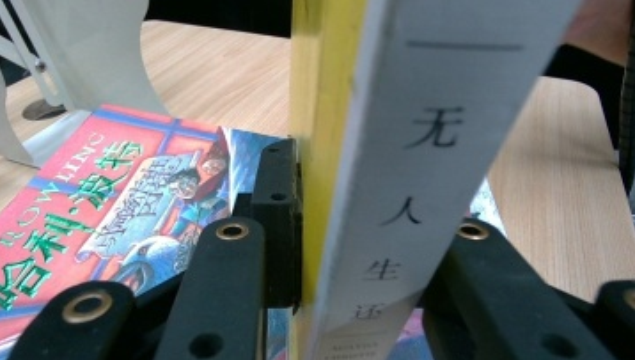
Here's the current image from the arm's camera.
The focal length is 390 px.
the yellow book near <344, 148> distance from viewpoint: 0.048 metres
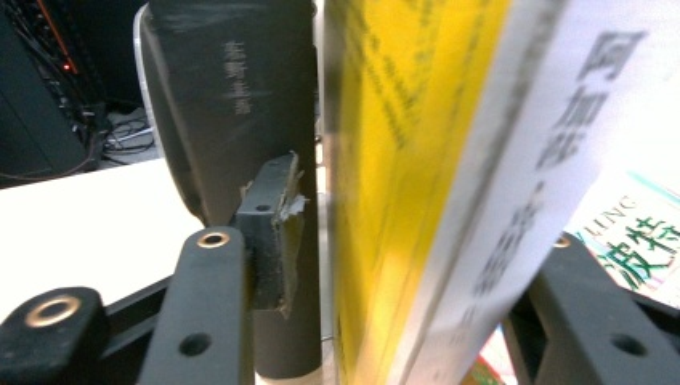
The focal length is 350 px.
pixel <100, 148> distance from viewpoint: 1.371 metres
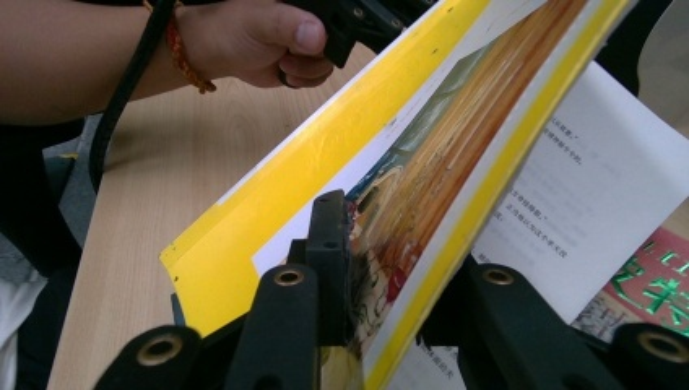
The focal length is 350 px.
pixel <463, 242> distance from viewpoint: 0.069 metres
